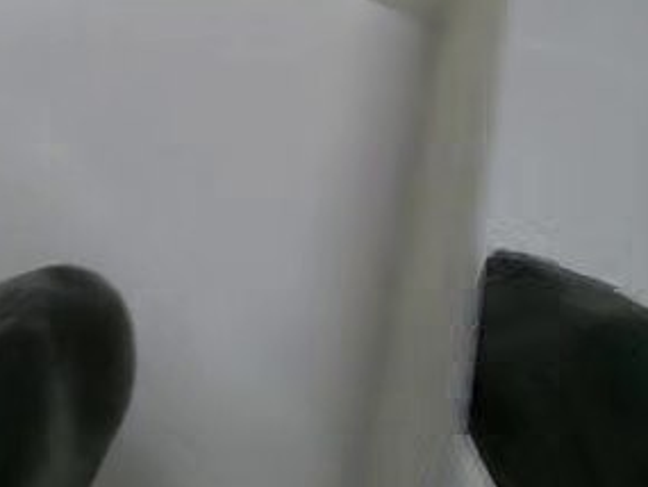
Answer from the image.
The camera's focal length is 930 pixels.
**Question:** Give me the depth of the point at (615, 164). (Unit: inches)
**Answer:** Around 5.9 inches.

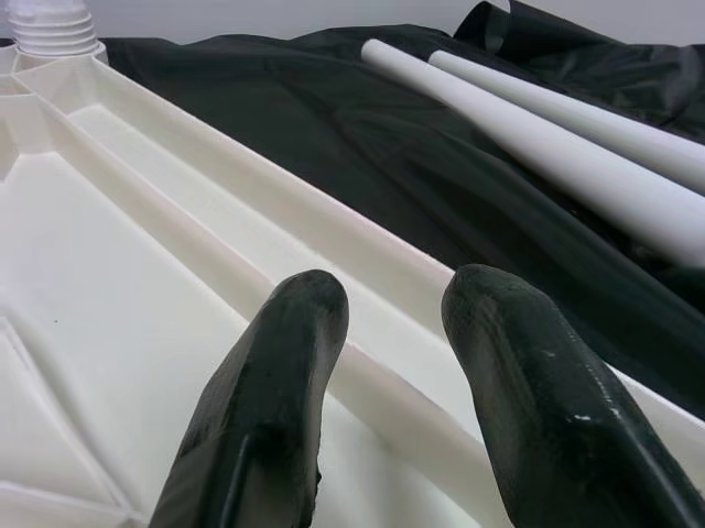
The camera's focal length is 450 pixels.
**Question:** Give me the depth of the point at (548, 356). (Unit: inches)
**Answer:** Around 2.4 inches.

